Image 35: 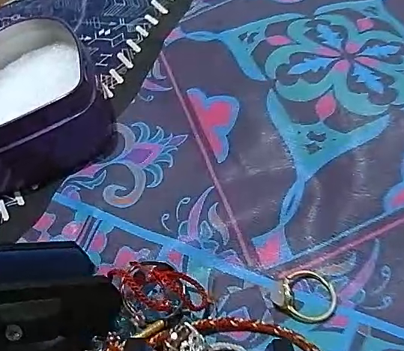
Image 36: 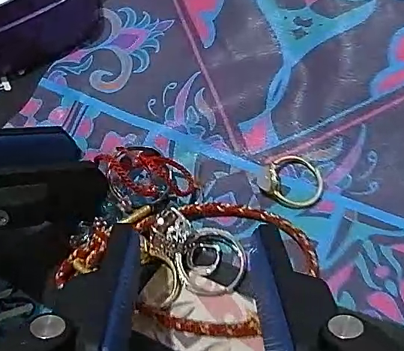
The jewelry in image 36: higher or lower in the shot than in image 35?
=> Higher
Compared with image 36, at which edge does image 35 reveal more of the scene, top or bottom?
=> Top
